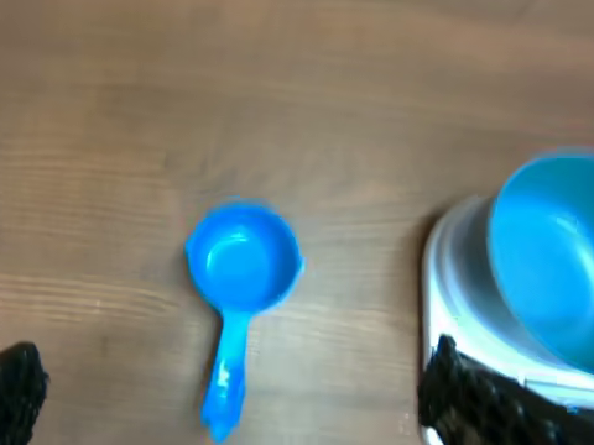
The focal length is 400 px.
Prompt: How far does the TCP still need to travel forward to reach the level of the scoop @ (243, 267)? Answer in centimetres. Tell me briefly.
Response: 23.5 cm along the approach axis.

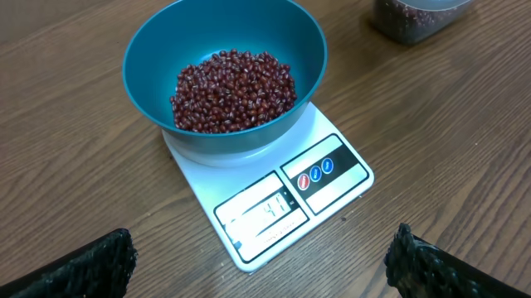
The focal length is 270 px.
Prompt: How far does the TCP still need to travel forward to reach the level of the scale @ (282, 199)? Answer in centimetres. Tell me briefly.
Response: 13.0 cm along the approach axis.

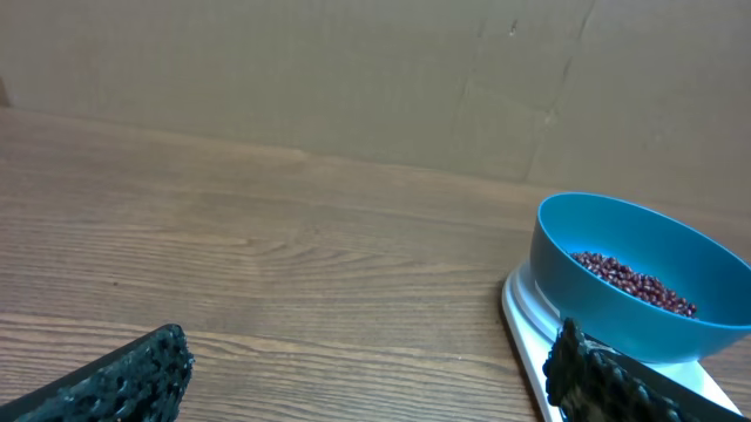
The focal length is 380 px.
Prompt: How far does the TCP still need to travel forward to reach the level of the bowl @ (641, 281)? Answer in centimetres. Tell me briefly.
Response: 21.5 cm along the approach axis.

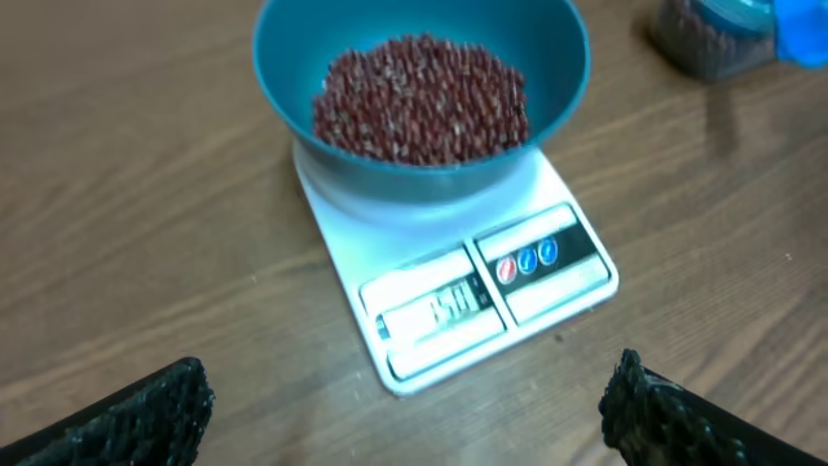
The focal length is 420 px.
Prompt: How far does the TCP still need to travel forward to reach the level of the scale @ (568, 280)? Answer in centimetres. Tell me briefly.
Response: 13.9 cm along the approach axis.

